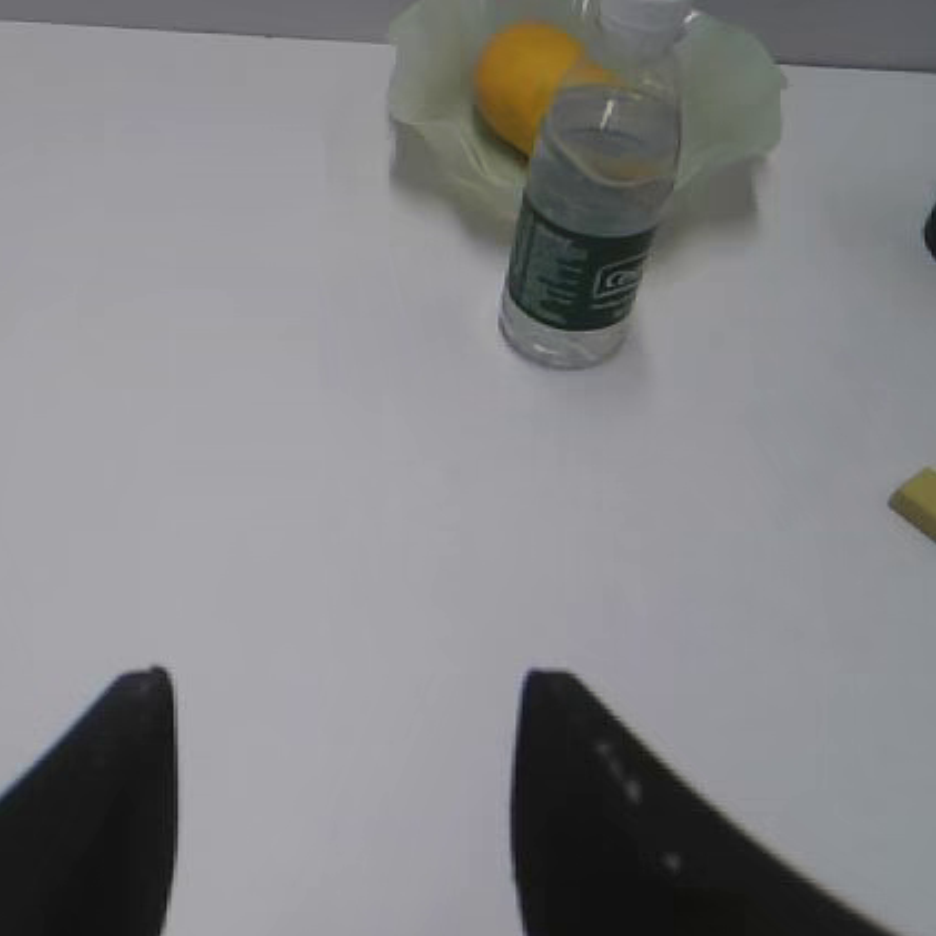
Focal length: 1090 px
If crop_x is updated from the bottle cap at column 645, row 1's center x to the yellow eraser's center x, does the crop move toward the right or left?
right

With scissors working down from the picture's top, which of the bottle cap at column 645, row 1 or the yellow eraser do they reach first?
the bottle cap

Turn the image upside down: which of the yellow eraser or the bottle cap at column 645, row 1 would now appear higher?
the yellow eraser

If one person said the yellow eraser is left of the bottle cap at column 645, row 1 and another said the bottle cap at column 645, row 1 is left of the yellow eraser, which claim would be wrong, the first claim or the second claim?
the first claim

